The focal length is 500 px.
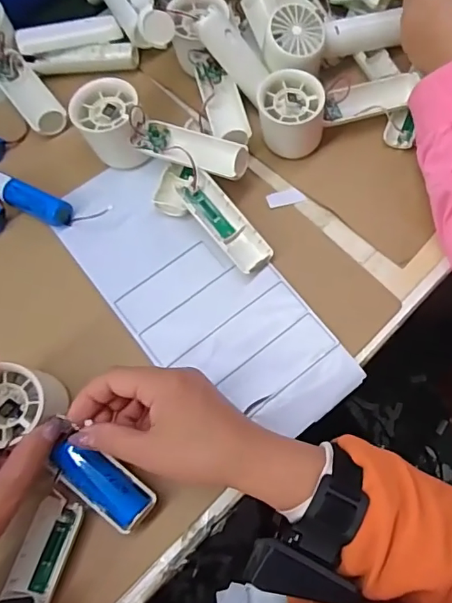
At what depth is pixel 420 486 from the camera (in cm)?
31.2

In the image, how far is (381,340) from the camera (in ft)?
1.324

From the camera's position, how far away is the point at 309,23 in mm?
449

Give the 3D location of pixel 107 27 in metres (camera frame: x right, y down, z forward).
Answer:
(-0.110, -0.274, 0.545)

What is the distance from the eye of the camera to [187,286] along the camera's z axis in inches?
17.46

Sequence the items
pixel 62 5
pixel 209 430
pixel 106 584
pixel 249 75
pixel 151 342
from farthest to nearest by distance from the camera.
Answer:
pixel 62 5 > pixel 249 75 > pixel 151 342 > pixel 106 584 > pixel 209 430

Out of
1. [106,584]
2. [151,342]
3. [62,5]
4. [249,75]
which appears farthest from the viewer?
[62,5]

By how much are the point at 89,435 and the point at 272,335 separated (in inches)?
6.07

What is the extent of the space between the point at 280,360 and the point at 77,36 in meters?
0.388

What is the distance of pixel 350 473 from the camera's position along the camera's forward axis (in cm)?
31.7

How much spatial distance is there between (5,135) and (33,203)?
98 mm

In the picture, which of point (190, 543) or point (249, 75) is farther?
point (249, 75)

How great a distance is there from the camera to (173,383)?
33.9 cm

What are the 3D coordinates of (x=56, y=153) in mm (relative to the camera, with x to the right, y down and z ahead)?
(-149, -137, 515)

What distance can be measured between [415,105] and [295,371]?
0.253 metres

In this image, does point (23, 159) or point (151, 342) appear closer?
point (151, 342)

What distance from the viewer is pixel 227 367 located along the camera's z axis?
0.415 metres

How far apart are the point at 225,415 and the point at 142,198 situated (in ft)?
0.781

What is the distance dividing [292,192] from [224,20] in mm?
159

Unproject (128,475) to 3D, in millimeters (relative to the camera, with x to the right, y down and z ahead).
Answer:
(-65, 126, 379)

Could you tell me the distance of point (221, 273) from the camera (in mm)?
442

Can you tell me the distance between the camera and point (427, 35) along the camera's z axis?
1.303 feet
